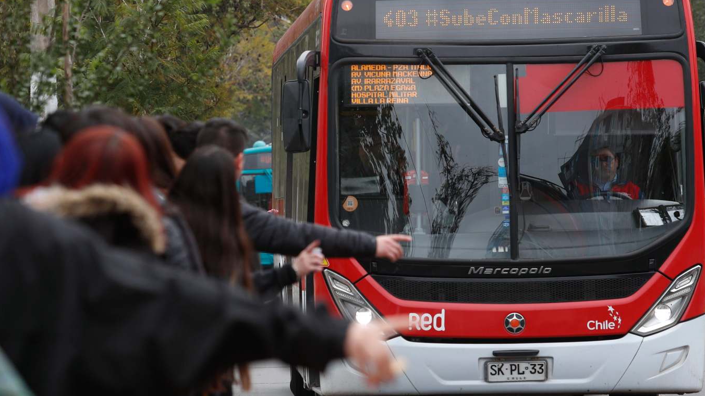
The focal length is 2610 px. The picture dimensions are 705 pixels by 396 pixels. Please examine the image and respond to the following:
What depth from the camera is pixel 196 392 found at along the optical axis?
26.8 feet

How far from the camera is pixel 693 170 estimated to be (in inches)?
689

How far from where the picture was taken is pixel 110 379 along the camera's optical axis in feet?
16.4

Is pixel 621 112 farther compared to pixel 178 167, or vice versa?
pixel 621 112

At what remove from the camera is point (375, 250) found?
11.0m

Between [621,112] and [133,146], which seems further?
[621,112]

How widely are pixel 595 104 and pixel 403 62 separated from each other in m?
1.32

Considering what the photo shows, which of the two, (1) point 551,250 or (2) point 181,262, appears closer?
(2) point 181,262

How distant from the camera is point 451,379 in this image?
666 inches

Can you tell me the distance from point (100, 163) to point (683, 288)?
11225 millimetres

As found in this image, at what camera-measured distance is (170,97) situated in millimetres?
23073

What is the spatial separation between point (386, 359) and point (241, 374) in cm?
390

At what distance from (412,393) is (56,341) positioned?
1223cm

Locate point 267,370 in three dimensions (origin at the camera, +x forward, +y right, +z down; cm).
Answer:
(2852, -93, 189)

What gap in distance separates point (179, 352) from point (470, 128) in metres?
12.4

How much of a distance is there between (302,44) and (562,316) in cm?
474

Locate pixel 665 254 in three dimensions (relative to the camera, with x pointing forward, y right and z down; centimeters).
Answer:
(1728, 207, 37)

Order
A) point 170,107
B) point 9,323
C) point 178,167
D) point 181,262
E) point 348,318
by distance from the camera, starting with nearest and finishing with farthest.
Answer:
point 9,323 < point 181,262 < point 178,167 < point 348,318 < point 170,107

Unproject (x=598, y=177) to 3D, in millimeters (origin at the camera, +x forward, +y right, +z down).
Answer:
(17258, 1624, -132)

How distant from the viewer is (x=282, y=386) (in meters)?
25.6

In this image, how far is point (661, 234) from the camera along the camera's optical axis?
1733 cm

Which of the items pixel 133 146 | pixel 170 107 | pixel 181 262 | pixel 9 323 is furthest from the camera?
pixel 170 107

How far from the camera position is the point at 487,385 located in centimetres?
1692
